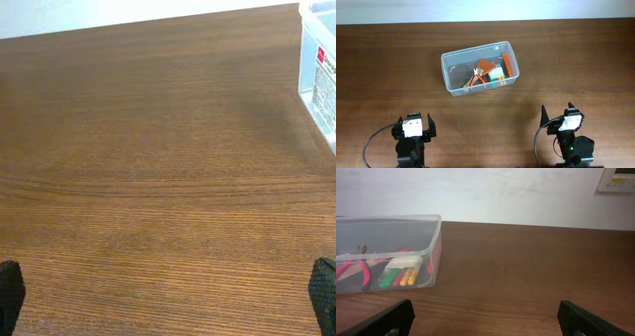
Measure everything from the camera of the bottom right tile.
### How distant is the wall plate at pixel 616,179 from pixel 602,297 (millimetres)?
The straight-line distance between pixel 602,297 and the wall plate at pixel 616,179 is 413 millimeters.

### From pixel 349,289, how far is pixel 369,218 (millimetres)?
Measured point to point, pixel 349,289 and pixel 369,218 are 186 millimeters apart.

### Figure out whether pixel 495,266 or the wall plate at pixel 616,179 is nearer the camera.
Between the wall plate at pixel 616,179 and pixel 495,266, the one that comes first in depth is pixel 495,266.

